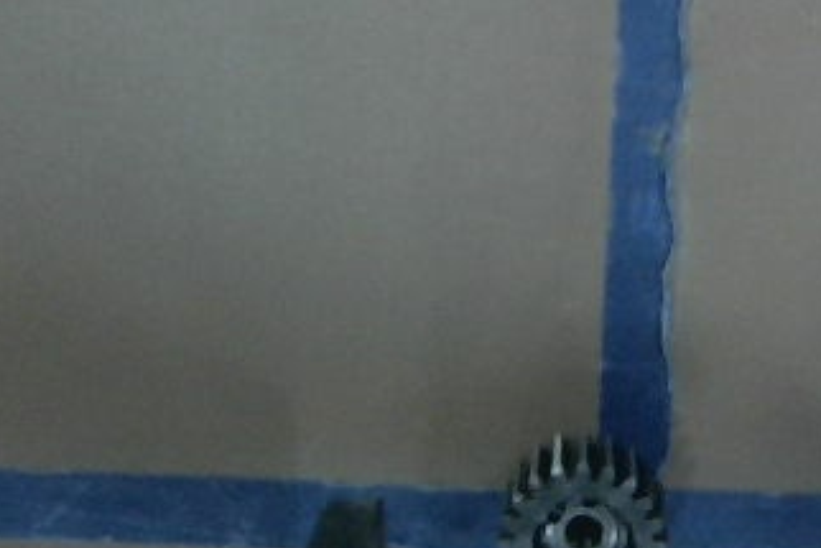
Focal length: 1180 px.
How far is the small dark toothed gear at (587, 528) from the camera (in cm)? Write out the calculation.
Actual size ≈ 2.1 cm
Edges: (503, 523), (664, 533)
Apparent size = √((664 - 503)² + (533 - 523)²) = 161 px
Distance from the camera = focal length · actual size / apparent size = 1180 · 2.1 / 161 = 15.4 cm
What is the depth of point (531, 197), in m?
0.158
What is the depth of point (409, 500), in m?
0.162
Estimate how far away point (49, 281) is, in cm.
15.9
